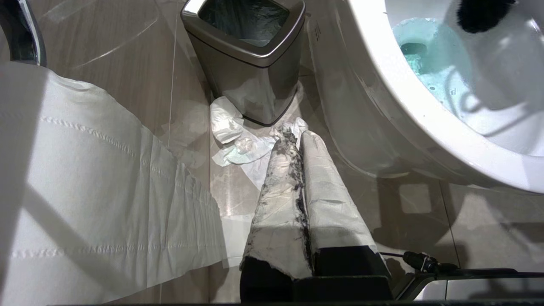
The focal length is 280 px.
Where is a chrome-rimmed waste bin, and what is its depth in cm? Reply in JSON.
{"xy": [251, 63], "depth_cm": 55.0}
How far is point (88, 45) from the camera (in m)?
0.295
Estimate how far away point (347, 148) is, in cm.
74.8
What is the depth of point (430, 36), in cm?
57.9
